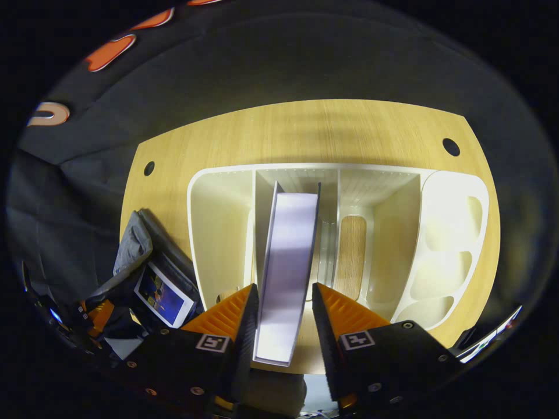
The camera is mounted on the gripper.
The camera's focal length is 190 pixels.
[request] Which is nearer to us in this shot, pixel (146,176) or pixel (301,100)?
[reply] Checking pixel (146,176) against pixel (301,100), the one with less depth is pixel (301,100).
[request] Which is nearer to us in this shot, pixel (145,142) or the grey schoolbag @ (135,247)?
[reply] Checking pixel (145,142) against the grey schoolbag @ (135,247), the one with less depth is the grey schoolbag @ (135,247).
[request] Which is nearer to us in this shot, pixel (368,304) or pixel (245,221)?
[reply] Checking pixel (368,304) against pixel (245,221), the one with less depth is pixel (368,304).
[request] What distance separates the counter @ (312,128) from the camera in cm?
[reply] The distance from the camera to the counter @ (312,128) is 34.9 cm.
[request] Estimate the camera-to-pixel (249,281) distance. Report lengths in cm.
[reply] The estimated depth of pixel (249,281) from the camera is 33.4 cm.
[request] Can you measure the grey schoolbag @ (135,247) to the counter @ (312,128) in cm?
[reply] The Euclidean distance from the grey schoolbag @ (135,247) to the counter @ (312,128) measures 53.3 cm.
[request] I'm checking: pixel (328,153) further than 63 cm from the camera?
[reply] No
